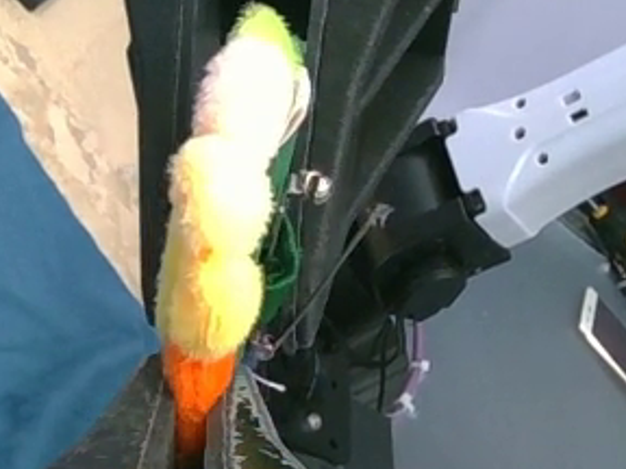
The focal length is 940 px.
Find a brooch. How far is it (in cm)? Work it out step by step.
Location: (222, 209)
Edges: (171, 212), (266, 234)
Apparent span = √((266 - 171)² + (234 - 212)²) = 98 px
Physical span ≈ 1.3 cm
Distance = focal length · physical span / apparent span = 940 · 1.3 / 98 = 12.5 cm
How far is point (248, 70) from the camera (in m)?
0.131
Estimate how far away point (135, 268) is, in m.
0.521
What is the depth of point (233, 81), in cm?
13.0
